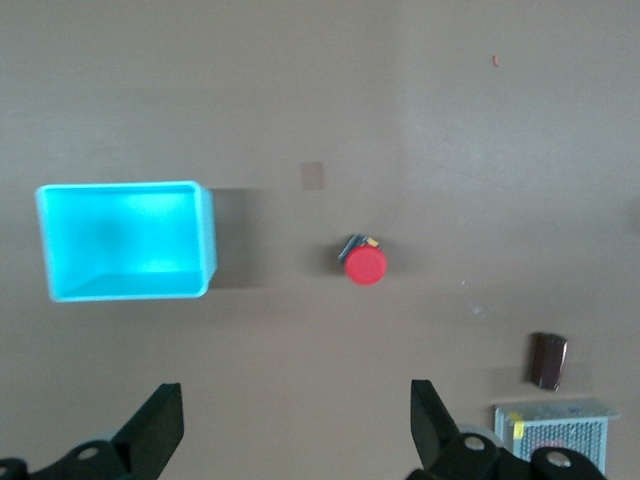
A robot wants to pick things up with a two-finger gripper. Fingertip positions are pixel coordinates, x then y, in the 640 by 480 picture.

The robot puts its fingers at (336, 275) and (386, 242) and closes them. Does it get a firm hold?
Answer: Yes

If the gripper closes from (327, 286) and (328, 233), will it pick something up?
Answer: No

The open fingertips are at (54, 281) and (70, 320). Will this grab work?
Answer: No

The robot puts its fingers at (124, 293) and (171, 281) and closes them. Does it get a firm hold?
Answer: No

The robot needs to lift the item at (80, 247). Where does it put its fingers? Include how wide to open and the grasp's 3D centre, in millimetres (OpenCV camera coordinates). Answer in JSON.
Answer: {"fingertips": [[132, 304], [133, 270]], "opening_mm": 36, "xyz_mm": [-193, 44, 392]}

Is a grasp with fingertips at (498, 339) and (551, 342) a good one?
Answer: No

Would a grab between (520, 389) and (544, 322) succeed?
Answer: No

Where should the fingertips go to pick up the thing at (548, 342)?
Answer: [[521, 345], [568, 373]]

